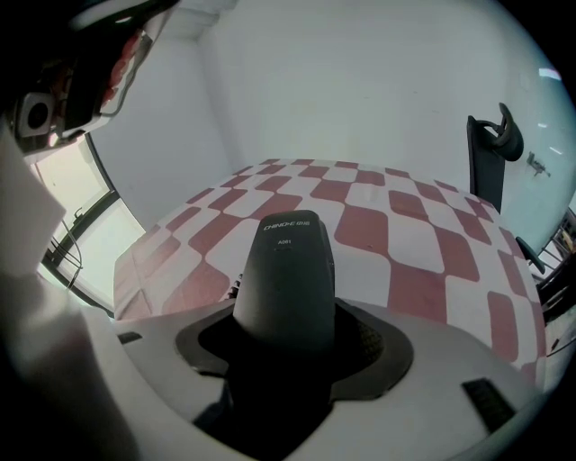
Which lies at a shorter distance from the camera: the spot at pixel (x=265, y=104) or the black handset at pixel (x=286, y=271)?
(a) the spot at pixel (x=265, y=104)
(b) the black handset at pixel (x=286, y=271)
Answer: (b) the black handset at pixel (x=286, y=271)
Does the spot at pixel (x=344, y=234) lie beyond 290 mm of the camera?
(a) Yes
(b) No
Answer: (b) No
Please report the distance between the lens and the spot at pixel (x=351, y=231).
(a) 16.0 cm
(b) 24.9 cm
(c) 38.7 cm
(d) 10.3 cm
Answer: (a) 16.0 cm
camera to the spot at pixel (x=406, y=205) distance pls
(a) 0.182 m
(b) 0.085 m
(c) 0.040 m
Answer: (a) 0.182 m
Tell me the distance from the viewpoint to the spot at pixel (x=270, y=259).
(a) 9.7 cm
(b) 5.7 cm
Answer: (a) 9.7 cm
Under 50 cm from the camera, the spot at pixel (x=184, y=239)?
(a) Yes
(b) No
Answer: (a) Yes
